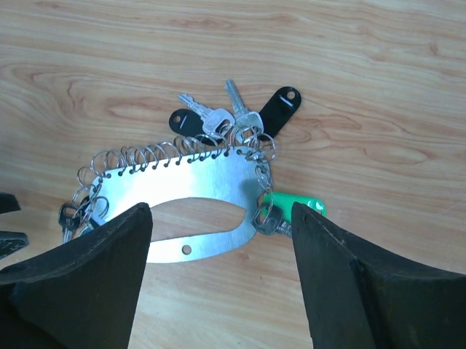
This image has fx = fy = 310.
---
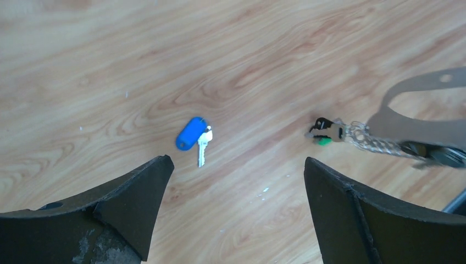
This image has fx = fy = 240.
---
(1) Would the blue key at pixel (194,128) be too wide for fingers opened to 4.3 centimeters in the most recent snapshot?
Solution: no
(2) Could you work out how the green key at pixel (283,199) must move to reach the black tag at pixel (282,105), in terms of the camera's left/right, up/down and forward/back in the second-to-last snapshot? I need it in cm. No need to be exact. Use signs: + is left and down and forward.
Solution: (0, -7, 0)
